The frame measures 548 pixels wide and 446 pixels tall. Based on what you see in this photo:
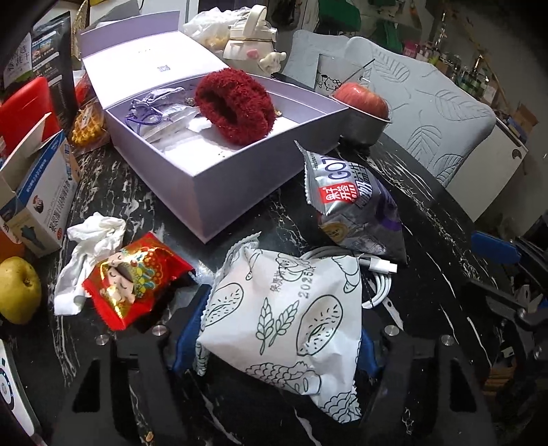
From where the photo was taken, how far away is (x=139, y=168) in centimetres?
16.5

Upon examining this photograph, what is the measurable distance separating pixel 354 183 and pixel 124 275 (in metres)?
0.137

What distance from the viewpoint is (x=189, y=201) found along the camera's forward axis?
12.2 centimetres

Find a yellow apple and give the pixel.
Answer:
(17, 290)

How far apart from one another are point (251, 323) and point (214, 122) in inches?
8.26

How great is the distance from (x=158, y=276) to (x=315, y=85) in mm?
391

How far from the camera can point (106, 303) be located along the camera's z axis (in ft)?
0.266

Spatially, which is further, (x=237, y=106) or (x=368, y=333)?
(x=237, y=106)

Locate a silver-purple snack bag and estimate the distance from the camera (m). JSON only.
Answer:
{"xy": [352, 205], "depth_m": 0.104}

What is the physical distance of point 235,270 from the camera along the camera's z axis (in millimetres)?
94

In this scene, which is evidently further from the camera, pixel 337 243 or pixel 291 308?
pixel 337 243

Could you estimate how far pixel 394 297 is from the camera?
5.44 inches

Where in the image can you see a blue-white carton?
(37, 191)

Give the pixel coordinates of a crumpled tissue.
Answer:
[89, 254]

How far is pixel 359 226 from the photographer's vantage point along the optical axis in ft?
0.401

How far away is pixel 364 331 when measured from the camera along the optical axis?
0.244 ft

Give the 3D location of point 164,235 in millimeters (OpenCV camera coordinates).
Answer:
(-82, 3, 145)

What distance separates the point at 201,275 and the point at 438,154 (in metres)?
0.508

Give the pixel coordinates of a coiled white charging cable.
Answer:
(376, 278)

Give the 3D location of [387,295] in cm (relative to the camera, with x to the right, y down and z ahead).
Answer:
(8.8, 4.8, 13.9)

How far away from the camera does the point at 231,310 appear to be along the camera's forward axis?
78 mm

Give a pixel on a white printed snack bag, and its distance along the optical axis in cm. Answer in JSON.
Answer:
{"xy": [284, 315], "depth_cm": 7.2}

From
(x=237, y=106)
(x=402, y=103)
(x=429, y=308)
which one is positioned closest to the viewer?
(x=429, y=308)
